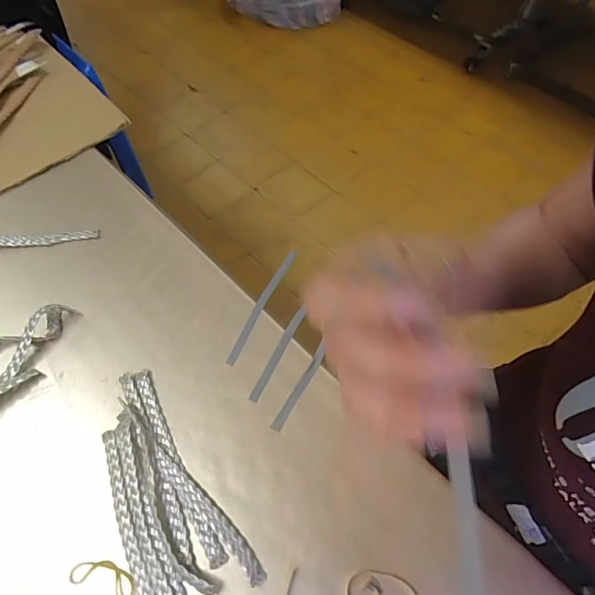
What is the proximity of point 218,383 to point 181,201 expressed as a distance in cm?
115.7

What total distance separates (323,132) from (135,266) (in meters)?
1.31

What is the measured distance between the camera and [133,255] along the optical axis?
461mm

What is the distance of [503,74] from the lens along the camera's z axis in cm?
174.8

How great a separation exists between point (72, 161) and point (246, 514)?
0.45 meters

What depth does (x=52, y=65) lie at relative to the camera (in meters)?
0.60

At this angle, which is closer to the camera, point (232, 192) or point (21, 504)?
point (21, 504)

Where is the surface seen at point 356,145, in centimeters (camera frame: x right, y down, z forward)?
(20.1, -53.9, 158.0)

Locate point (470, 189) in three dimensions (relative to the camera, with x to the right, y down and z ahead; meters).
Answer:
(0.603, -0.378, 1.598)

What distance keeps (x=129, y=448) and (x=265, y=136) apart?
1437 mm

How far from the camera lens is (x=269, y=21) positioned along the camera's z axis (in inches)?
78.06

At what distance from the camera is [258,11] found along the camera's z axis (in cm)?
196.9

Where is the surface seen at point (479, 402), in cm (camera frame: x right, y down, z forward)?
(14.7, 8.6, 36.8)

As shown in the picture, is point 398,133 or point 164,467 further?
point 398,133

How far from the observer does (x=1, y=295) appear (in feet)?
1.40

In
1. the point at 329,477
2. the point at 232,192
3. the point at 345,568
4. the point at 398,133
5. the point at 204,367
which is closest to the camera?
the point at 345,568

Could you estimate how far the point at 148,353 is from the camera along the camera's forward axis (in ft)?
1.32

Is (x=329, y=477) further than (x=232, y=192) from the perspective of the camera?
No

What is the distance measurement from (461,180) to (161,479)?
5.060ft

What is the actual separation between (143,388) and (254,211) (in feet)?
3.62

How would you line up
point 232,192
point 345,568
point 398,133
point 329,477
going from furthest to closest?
1. point 398,133
2. point 232,192
3. point 329,477
4. point 345,568

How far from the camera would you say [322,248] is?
134.8 cm

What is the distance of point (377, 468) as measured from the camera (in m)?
0.36
